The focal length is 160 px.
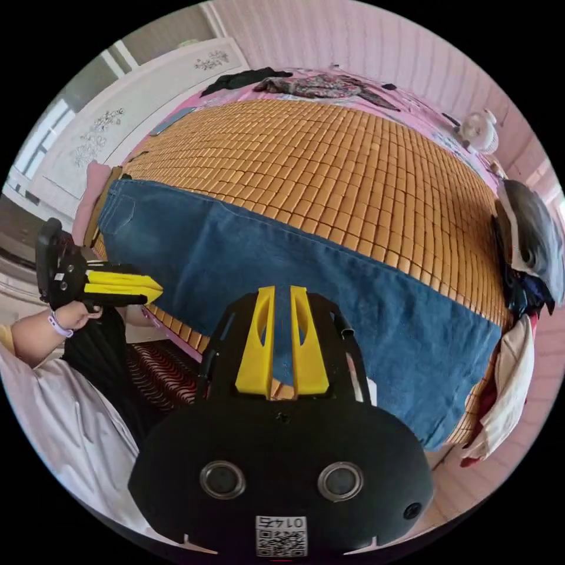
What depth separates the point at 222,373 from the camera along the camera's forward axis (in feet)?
0.20

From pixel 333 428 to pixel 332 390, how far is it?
0.02m

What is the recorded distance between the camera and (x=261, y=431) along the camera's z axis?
3.9 cm

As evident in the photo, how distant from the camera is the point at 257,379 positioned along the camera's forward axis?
6.0cm

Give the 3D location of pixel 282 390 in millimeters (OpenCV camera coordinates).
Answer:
(0, 146, 207)

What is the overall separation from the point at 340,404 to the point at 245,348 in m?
0.05

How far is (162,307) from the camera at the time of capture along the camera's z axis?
0.26 metres

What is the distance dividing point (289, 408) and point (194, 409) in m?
0.03

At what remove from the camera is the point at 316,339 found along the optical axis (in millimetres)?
77

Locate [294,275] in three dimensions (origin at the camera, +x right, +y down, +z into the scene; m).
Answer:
(0.017, -0.018, 0.232)

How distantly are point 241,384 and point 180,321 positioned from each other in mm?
252

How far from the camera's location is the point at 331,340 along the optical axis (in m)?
0.08

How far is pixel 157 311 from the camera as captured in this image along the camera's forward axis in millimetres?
260

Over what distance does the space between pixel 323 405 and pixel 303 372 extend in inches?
0.72

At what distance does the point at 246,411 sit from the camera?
45 millimetres

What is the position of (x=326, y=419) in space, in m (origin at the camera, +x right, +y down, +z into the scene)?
(0.014, 0.043, 0.042)

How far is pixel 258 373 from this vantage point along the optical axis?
63 mm
